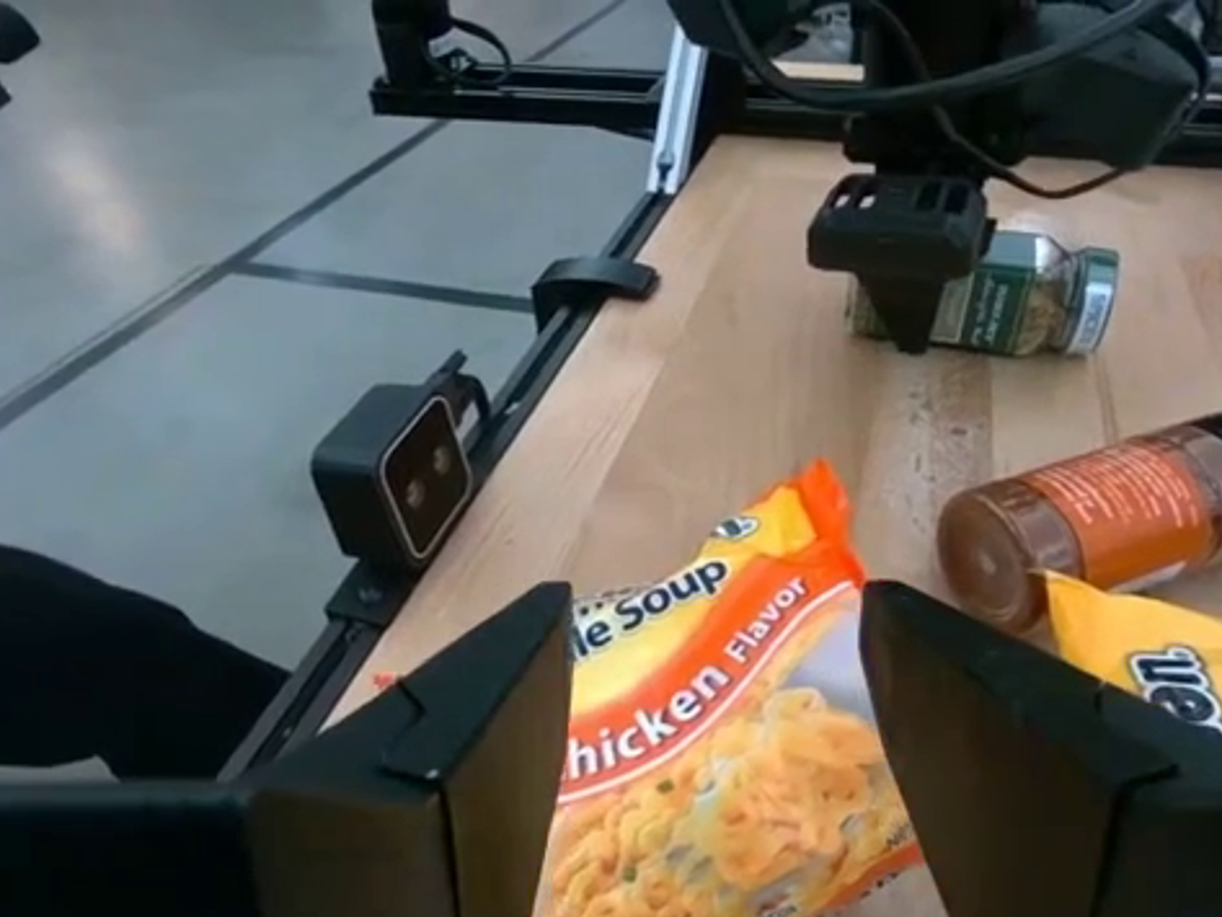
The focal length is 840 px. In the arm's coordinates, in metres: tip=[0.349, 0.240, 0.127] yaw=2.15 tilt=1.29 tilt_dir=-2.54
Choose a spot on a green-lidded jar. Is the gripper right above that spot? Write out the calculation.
Green-lidded jar: at (1029, 308)
Spot straight below the gripper: (724, 905)
Error right in the image: about 0.149 m
Error up in the image: about 0.242 m
Image right, in the arm's axes = (cos(yaw), sin(yaw)) = (cos(2.15), sin(2.15)) = (-0.547, 0.837)
Image up, in the arm's axes = (-sin(yaw), cos(yaw)) = (-0.837, -0.547)
Move = error right * image right + error up * image up = 0.149 * (-0.547, 0.837) + 0.242 * (-0.837, -0.547) = (-0.284, -0.008) m
New position = tip + move = (0.349, 0.240) + (-0.284, -0.008) = (0.065, 0.232) m
Distance to move = sqrt((-0.284)^2 + (-0.008)^2) = 0.284 m
Lined up (within 0.02 m)? 0.284 >= 0.02, so no
